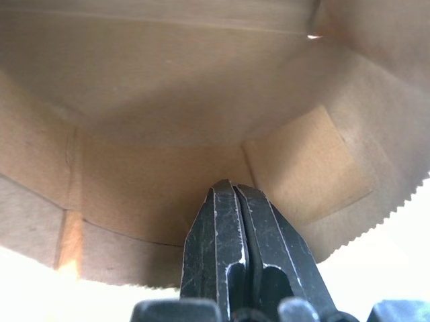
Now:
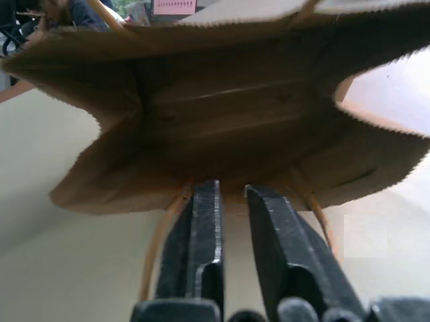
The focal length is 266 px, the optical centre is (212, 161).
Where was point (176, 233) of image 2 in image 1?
on the gripper
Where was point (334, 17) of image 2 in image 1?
out of view
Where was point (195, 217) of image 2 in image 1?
on the gripper
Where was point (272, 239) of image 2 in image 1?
on the gripper
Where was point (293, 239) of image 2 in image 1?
on the gripper
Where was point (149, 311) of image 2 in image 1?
on the gripper
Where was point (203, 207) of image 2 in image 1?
on the gripper
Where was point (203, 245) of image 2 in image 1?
on the gripper
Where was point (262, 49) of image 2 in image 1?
out of view
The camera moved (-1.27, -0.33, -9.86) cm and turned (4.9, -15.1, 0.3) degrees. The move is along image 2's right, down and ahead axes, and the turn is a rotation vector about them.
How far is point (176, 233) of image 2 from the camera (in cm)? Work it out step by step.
Same point in image 1: it moves with the camera, so can't triangulate
Depth ≈ 6.5 cm
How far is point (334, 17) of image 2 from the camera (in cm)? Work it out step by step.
Same point in image 1: out of view, so can't triangulate
Depth ≈ 10.0 cm
